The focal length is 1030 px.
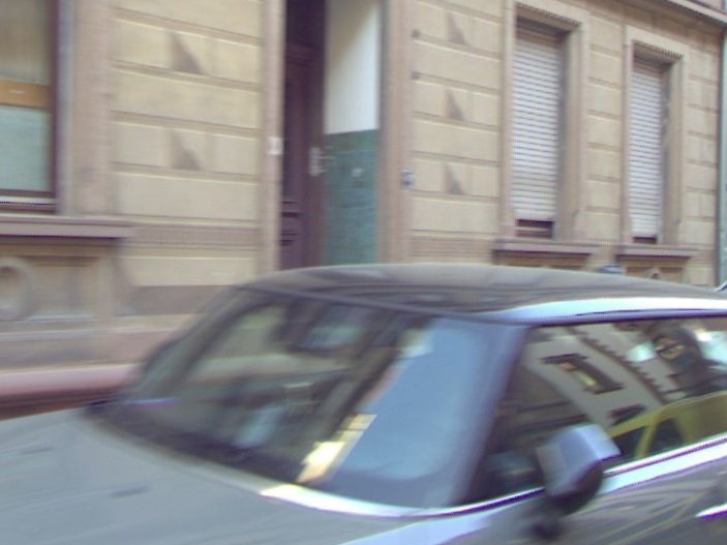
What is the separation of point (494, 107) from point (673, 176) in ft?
11.5

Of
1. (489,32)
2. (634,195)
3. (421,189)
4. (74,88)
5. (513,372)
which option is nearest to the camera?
(513,372)

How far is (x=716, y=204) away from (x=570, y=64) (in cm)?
317

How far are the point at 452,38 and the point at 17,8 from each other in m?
3.70

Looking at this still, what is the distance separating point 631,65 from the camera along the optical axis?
10.7m

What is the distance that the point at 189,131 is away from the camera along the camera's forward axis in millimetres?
6468

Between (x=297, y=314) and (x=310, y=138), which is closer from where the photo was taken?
(x=297, y=314)

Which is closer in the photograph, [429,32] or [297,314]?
[297,314]

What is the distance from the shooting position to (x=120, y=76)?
19.9 ft

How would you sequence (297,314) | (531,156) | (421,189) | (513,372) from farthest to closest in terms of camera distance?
(531,156) → (421,189) → (513,372) → (297,314)

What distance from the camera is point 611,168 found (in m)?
10.5

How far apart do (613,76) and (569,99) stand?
66cm

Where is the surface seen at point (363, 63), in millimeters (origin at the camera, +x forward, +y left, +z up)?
(8260, 17, 1603)

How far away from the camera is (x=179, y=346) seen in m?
3.26

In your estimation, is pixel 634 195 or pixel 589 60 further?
pixel 634 195

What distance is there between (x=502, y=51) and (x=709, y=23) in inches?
160

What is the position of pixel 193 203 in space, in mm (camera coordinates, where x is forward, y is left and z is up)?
(6502, 1094, 431)

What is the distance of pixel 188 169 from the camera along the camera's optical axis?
648 cm

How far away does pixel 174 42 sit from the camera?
20.8 ft

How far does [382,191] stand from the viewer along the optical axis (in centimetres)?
811

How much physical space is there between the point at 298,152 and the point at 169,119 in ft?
7.57

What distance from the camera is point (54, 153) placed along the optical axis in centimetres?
595

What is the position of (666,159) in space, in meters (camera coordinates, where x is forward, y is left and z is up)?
(11.77, -3.21, 1.18)
